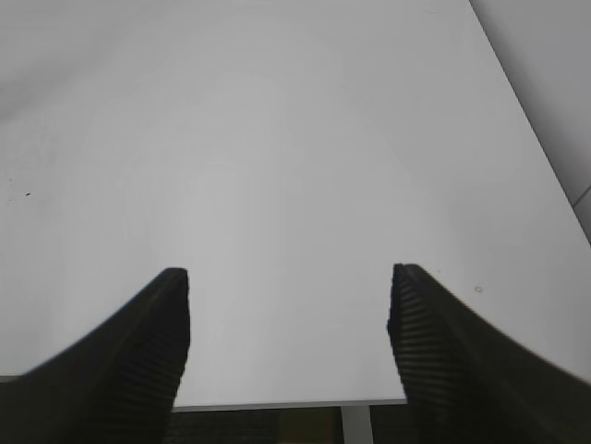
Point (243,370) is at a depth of 33.1 cm.
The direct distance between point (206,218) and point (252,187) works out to 5.4 cm.
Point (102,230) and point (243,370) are 17.2 cm apart.
